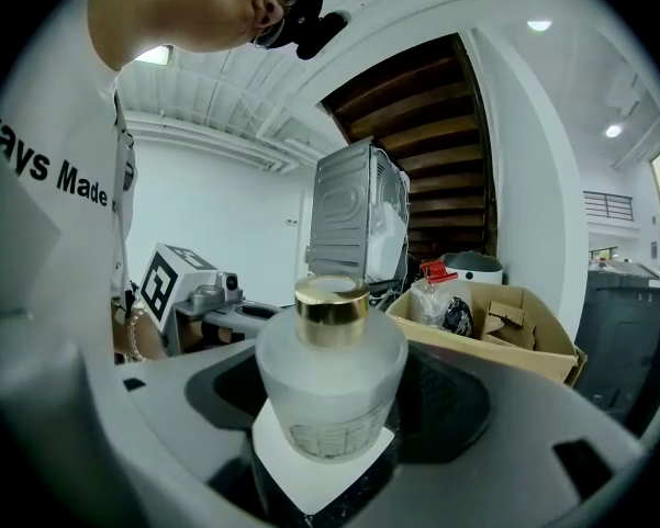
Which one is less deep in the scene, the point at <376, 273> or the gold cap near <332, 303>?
The gold cap near <332, 303> is closer to the camera.
